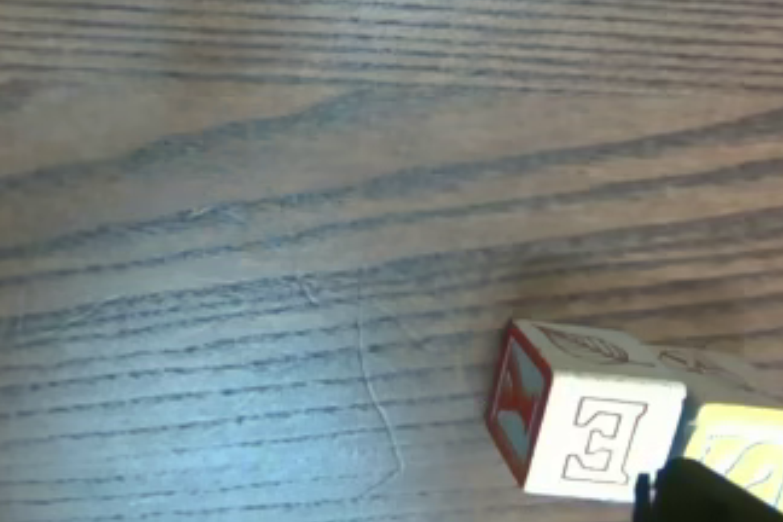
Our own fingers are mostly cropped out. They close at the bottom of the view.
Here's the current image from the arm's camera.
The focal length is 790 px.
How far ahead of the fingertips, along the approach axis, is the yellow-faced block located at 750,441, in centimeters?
approximately 6.2 centimeters
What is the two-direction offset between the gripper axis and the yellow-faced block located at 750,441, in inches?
right by 4.1 inches and down by 1.8 inches
